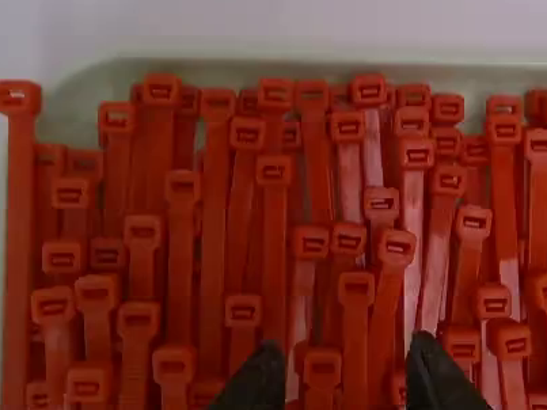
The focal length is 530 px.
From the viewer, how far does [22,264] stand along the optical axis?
136mm

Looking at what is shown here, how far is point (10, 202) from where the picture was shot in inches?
5.36

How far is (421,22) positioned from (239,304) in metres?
0.092

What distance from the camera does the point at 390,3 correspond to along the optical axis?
14.5 cm

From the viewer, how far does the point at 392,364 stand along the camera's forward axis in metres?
0.134

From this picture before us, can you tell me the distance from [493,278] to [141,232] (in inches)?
3.58

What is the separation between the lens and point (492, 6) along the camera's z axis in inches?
5.69

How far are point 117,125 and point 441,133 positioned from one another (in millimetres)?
84

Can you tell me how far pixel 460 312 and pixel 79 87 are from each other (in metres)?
0.114

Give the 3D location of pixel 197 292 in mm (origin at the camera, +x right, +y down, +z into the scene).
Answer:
(-19, 22, 138)

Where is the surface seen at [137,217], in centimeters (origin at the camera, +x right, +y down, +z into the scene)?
(-3.3, 0.3, 13.5)

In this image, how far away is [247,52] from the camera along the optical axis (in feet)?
0.470

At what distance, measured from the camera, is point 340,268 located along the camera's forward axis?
13.5 centimetres

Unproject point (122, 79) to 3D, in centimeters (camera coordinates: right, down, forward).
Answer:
(-3.9, -3.3, 14.2)

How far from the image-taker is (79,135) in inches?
5.59

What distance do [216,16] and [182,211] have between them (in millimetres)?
55

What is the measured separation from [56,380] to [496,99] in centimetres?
13.0

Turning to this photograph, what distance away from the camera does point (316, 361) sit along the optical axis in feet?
0.440
